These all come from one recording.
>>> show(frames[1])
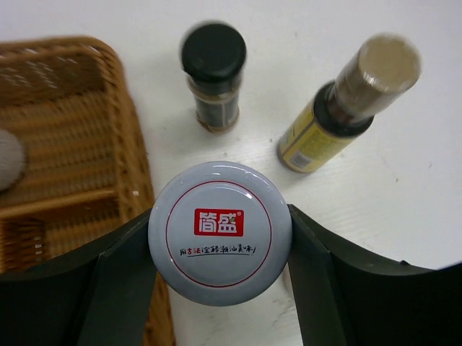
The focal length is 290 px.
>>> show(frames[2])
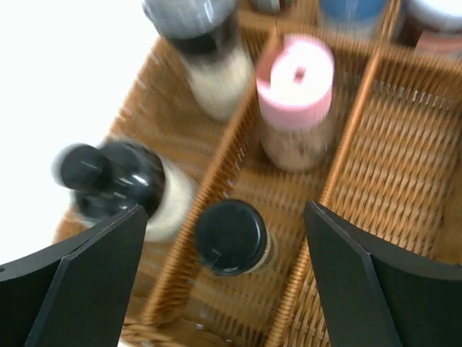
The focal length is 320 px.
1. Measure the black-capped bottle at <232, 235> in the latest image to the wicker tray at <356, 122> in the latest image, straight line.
13.1 centimetres
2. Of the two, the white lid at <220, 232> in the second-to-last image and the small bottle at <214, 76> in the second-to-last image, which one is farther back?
The small bottle
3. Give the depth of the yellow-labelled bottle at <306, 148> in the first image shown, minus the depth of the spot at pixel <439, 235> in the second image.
-4.1 centimetres
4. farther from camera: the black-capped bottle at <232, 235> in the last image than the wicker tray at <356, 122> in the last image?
No
